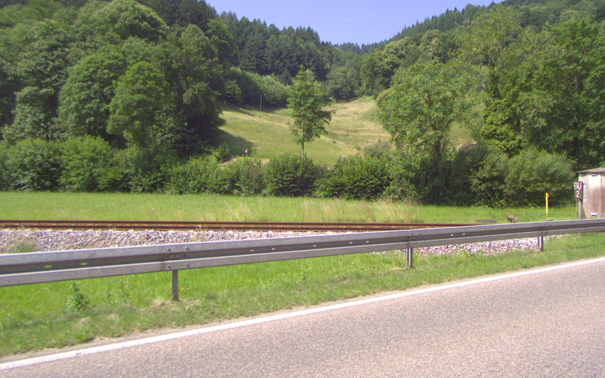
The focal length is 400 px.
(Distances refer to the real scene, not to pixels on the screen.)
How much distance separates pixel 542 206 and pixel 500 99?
17099 millimetres

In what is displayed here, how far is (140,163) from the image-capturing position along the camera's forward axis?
4393cm

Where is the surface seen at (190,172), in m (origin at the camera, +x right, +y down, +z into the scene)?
(-12.36, -1.77, 44.07)

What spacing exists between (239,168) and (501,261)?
36388 mm

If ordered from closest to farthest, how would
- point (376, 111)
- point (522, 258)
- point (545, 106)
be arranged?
1. point (522, 258)
2. point (376, 111)
3. point (545, 106)

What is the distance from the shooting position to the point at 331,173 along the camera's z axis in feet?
130

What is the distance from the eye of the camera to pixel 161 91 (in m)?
45.0

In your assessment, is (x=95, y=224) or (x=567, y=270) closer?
(x=567, y=270)

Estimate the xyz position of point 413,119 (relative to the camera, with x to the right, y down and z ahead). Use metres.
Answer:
(8.76, -5.23, 31.67)

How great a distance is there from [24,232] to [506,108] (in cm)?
4142

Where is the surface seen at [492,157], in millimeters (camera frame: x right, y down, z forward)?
(15740, -2538, 33266)

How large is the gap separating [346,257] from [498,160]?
27.4m

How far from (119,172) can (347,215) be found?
34.5 m

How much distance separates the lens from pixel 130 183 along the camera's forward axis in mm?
44007

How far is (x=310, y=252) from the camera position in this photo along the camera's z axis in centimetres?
577

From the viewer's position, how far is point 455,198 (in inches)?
1398

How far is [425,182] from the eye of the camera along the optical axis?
3710 centimetres

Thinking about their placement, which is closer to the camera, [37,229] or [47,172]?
[37,229]

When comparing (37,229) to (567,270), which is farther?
(37,229)

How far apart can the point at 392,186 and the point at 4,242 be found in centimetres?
3197

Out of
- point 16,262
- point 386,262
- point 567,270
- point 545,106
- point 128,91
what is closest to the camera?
point 567,270

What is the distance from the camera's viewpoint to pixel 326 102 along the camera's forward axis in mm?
39293

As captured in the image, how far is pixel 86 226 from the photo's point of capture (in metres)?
13.2
